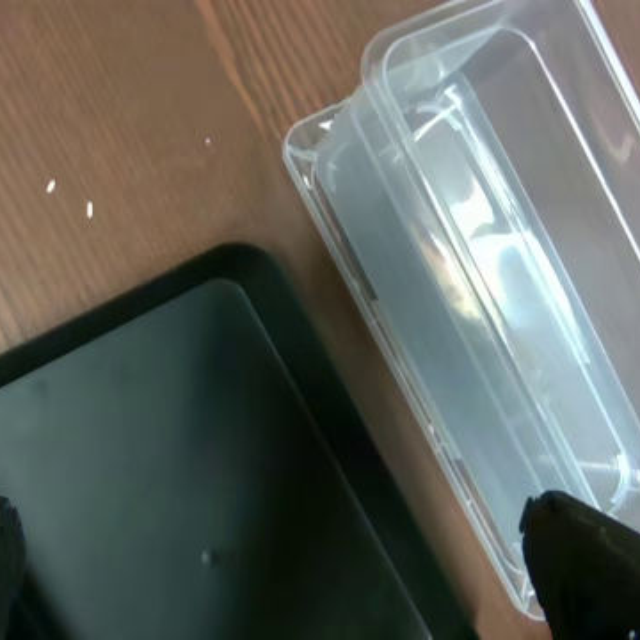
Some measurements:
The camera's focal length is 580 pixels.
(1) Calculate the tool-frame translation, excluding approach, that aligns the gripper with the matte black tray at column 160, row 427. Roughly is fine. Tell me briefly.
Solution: It's 2 in to the left and 4 in down.
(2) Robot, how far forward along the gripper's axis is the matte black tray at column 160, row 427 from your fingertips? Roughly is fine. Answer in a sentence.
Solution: The remaining forward travel before the fingers are even with the matte black tray at column 160, row 427 is 7 in.
